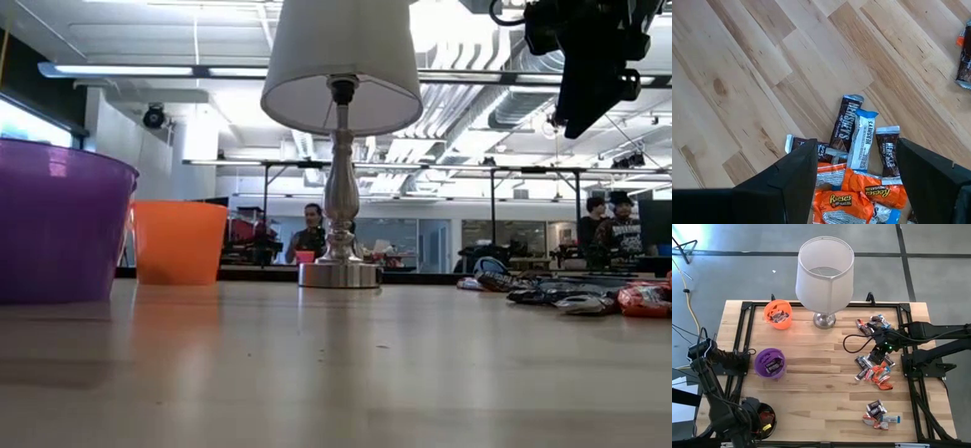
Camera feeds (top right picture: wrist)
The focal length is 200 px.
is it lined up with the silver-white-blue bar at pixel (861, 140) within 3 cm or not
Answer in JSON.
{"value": false}
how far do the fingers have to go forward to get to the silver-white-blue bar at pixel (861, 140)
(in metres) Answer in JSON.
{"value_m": 0.138}
